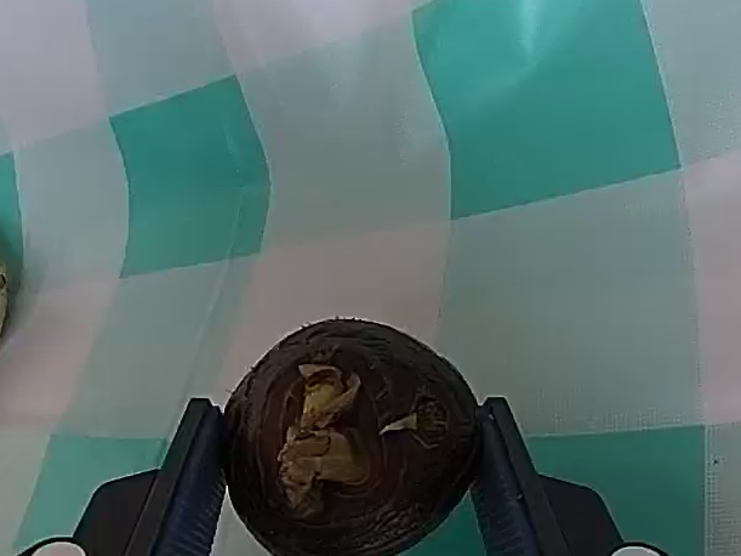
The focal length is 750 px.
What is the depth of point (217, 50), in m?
0.214
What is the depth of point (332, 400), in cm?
10.8
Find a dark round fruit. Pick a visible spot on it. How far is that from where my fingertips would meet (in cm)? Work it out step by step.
Where the fingertips would meet: at (354, 442), depth ≈ 12.9 cm
Dark round fruit: at (352, 431), depth ≈ 10.6 cm
Forward = object depth - fingertip depth = 10.6 - 12.9 = -2.3 cm
Right of the fingertips ≈ -0.1 cm
Down from the fingertips ≈ -0.8 cm
Total distance = √(forward² + right² + down²) = √((-2.3)² + (-0.1)² + (-0.8)²) = 2.4 cm
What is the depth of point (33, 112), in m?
0.255
